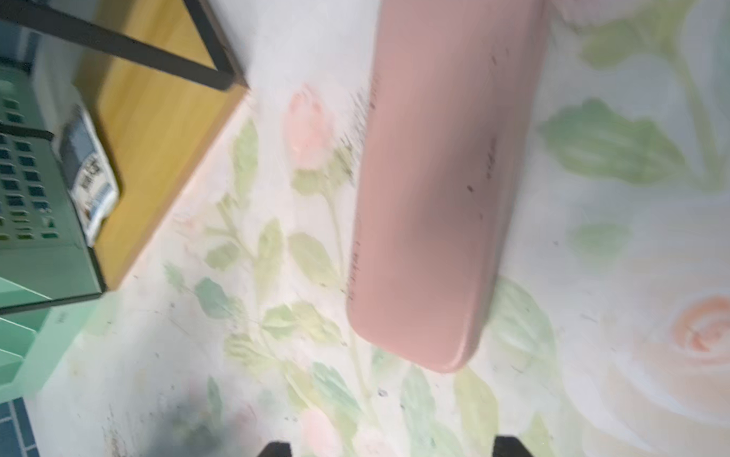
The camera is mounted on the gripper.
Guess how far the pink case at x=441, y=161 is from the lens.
14.9 cm

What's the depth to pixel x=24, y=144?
47.0 cm

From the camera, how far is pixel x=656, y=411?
13.5 cm

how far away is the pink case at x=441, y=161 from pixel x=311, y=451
21.4 cm

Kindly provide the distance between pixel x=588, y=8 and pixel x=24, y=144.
60.5 cm

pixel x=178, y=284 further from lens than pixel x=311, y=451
yes

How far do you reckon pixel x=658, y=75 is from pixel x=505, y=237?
7.8 cm

